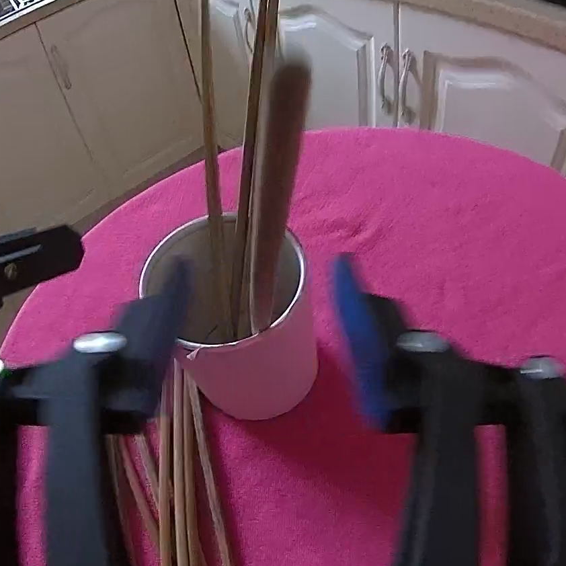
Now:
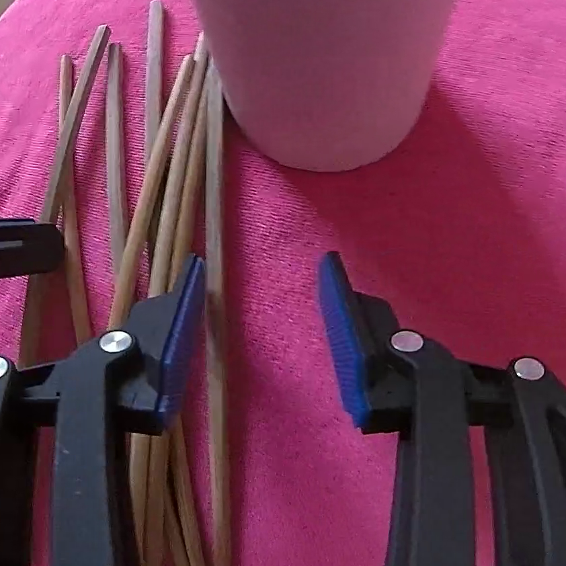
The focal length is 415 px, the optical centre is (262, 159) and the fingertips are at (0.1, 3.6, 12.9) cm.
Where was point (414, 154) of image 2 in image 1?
[323, 395]
